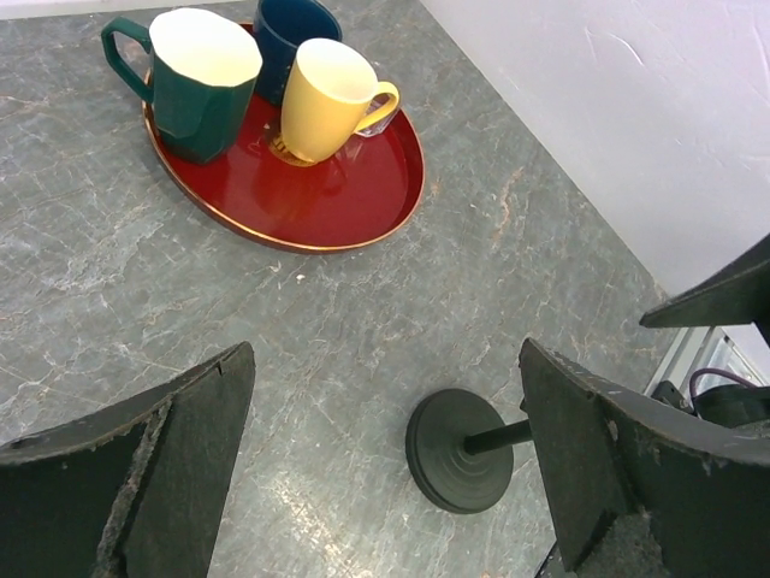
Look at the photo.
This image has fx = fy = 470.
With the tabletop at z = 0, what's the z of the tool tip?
10.4 inches
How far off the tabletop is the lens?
15.4 inches
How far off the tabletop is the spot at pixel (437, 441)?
0.6 inches
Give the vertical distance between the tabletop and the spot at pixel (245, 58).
4.6 inches
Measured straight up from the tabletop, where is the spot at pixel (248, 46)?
4.6 inches
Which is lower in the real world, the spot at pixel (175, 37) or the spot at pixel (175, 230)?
the spot at pixel (175, 230)
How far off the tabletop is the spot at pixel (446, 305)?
0.0 inches
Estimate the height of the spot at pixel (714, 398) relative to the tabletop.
4.5 inches
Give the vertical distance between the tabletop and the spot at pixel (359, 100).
4.2 inches
